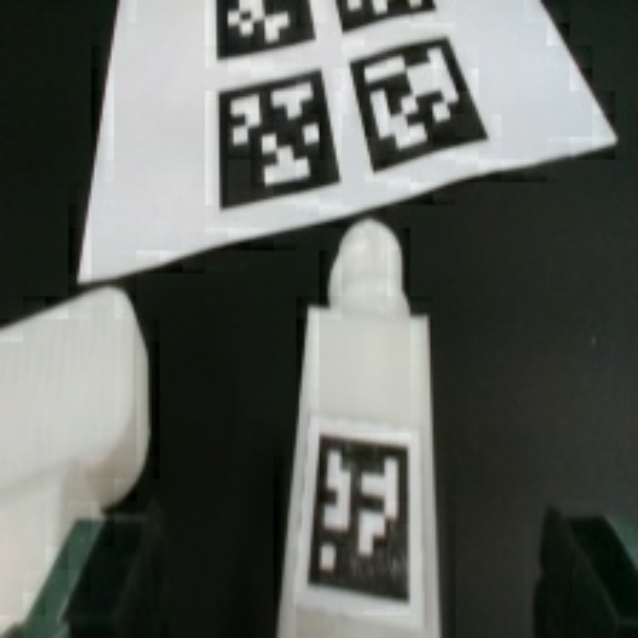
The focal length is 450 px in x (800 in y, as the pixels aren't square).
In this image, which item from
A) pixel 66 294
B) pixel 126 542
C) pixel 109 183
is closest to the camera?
pixel 126 542

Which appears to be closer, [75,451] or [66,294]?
[75,451]

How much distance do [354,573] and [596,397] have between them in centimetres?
9.1

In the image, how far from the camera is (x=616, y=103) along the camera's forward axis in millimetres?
189

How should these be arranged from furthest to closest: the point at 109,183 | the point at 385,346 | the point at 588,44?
the point at 588,44, the point at 109,183, the point at 385,346

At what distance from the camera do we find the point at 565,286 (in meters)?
0.15

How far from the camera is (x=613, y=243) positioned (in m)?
0.16

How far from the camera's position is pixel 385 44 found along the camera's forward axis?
214mm

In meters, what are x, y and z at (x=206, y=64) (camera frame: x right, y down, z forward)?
(-0.056, -0.067, 0.216)

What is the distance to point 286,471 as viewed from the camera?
0.431 feet

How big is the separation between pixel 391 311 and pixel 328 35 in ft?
0.42

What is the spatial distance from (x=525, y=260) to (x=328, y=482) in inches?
3.86

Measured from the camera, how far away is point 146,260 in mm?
167

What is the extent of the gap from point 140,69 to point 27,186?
5.9 cm

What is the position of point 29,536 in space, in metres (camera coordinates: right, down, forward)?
(-0.061, 0.026, 0.094)

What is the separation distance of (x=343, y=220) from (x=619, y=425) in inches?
3.78

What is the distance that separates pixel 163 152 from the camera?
0.19m

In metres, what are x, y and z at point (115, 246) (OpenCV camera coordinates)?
(-0.079, -0.014, 0.171)

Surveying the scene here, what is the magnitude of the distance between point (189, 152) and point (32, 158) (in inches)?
2.74

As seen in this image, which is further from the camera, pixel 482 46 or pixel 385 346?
pixel 482 46

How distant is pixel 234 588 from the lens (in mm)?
119

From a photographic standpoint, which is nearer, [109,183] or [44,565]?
[44,565]

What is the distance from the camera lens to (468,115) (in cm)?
19.0
